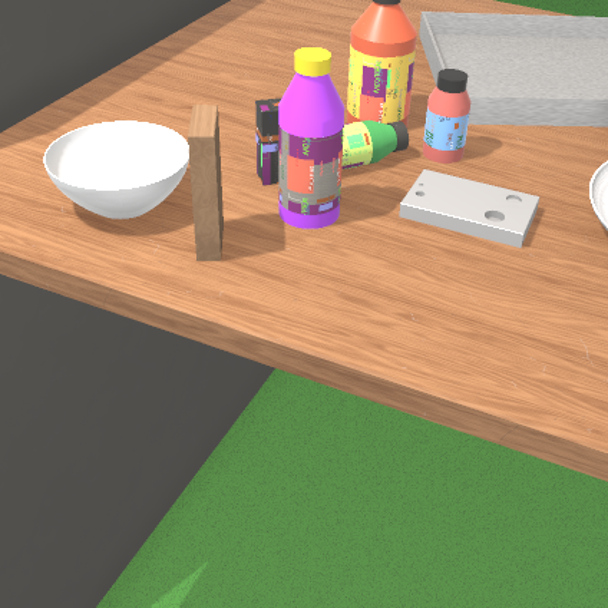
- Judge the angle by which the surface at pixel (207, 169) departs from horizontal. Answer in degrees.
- About 90 degrees
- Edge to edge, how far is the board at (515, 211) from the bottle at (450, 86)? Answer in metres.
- About 0.045 m
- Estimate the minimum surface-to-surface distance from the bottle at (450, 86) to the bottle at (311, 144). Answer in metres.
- About 0.135 m
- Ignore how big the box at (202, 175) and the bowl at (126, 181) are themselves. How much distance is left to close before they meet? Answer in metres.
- About 0.020 m
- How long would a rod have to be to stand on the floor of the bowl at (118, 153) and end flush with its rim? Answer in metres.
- About 0.047 m
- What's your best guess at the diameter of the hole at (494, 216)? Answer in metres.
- About 0.019 m
